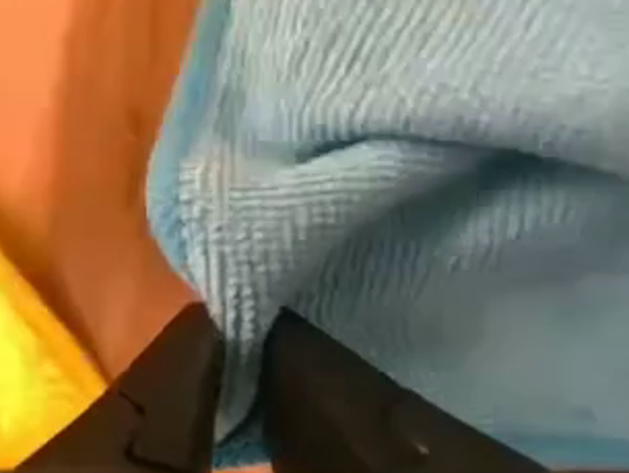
[request] Find the distance between the spot at pixel (3, 145) and the camera. Answer in mm. Answer in a sentence.
[reply] It's 124mm away.
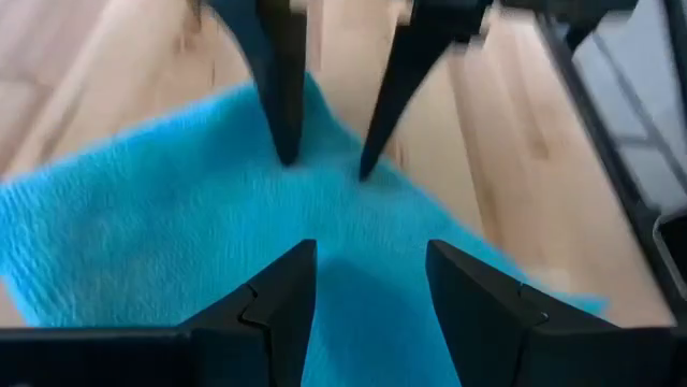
[request] Find the distance between the spot at pixel (132, 89) and the camera. Answer in mm. Answer in a sentence.
[reply] It's 186mm away.
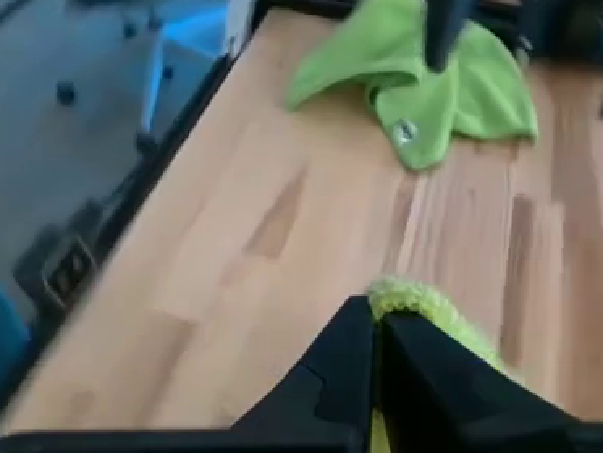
[request] Find the distance between the spot at pixel (325, 194) and the camera. Answer in mm. Answer in a sentence.
[reply] It's 466mm away.
